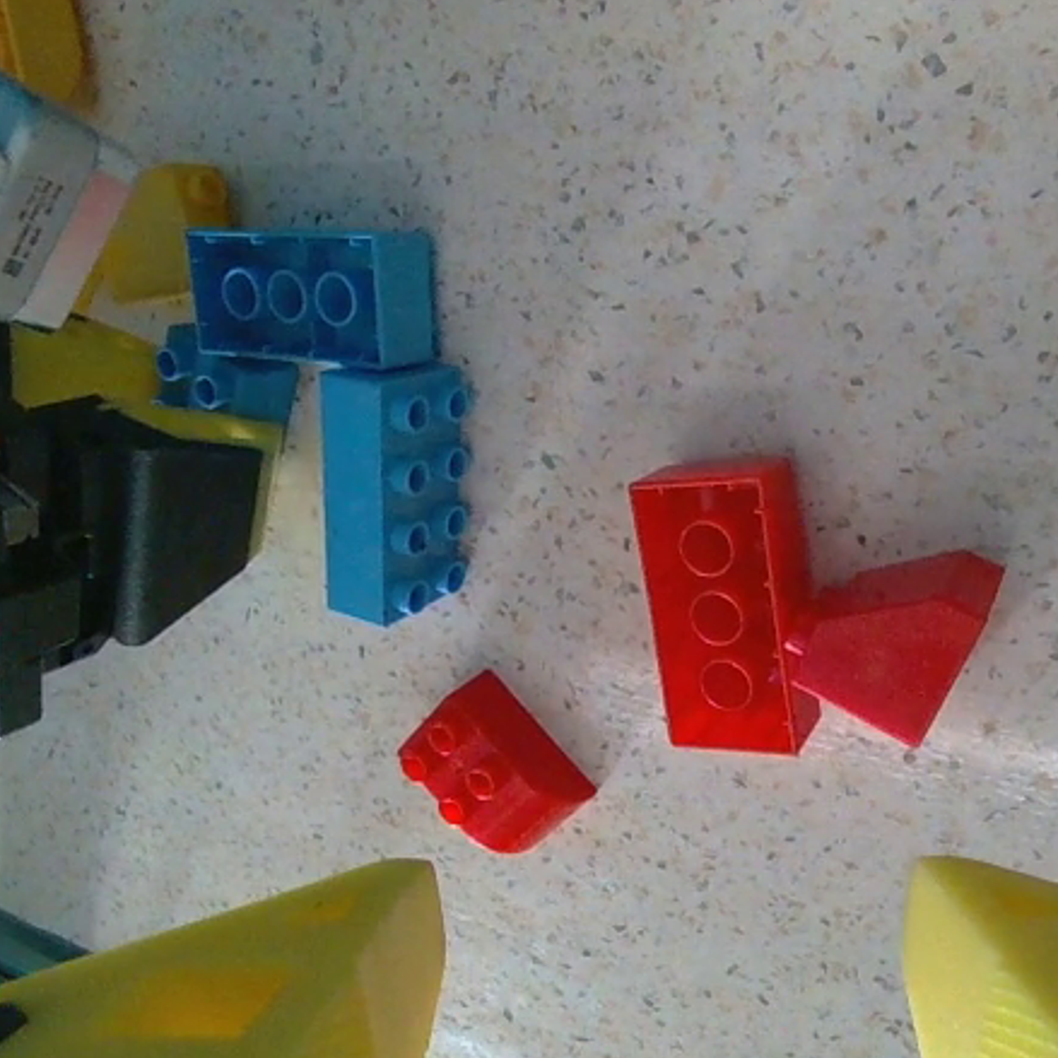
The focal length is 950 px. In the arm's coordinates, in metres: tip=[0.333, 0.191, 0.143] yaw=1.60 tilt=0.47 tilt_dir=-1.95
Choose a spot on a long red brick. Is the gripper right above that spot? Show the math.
Long red brick: at (719, 606)
Going straight down, the gripper lands at: (893, 596)
Gap right in the image ≈ -0.039 m
Gap up in the image ≈ -0.009 m
Image right, in the arm's axes = (cos(yaw), sin(yaw)) = (cos(1.60), sin(1.60)) = (-0.029, 1.000)
Image up, in the arm's axes = (-sin(yaw), cos(yaw)) = (-1.000, -0.029)
Move = gap right * image right + gap up * image up = -0.039 * (-0.029, 1.000) + (-0.009) * (-1.000, -0.029) = (0.010, -0.039) m
New position = tip + move = (0.333, 0.191) + (0.010, -0.039) = (0.343, 0.152) m
Length of the move = sqrt(0.010^2 + (-0.039)^2) = 0.040 m
Lined up (within 0.02 m)? 0.040 >= 0.02, so no
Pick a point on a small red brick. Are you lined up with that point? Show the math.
Small red brick: at (495, 762)
Going straight down, the gripper lands at: (893, 596)
Gap right in the image ≈ -0.106 m
Gap up in the image ≈ -0.065 m
Image right, in the arm's axes = (cos(yaw), sin(yaw)) = (cos(1.60), sin(1.60)) = (-0.029, 1.000)
Image up, in the arm's axes = (-sin(yaw), cos(yaw)) = (-1.000, -0.029)
Move = gap right * image right + gap up * image up = -0.106 * (-0.029, 1.000) + (-0.065) * (-1.000, -0.029) = (0.068, -0.104) m
New position = tip + move = (0.333, 0.191) + (0.068, -0.104) = (0.401, 0.087) m
Length of the move = sqrt(0.068^2 + (-0.104)^2) = 0.124 m
Lined up (within 0.02 m)? 0.124 >= 0.02, so no
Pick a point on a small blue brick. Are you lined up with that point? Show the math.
Small blue brick: at (227, 381)
Going straight down, the gripper lands at: (893, 596)
Gap right in the image ≈ -0.182 m
Gap up in the image ≈ 0.035 m
Image right, in the arm's axes = (cos(yaw), sin(yaw)) = (cos(1.60), sin(1.60)) = (-0.029, 1.000)
Image up, in the arm's axes = (-sin(yaw), cos(yaw)) = (-1.000, -0.029)
Move = gap right * image right + gap up * image up = -0.182 * (-0.029, 1.000) + 0.035 * (-1.000, -0.029) = (-0.030, -0.183) m
New position = tip + move = (0.333, 0.191) + (-0.030, -0.183) = (0.303, 0.008) m
Length of the move = sqrt((-0.030)^2 + (-0.183)^2) = 0.185 m
Lined up (within 0.02 m)? 0.185 >= 0.02, so no
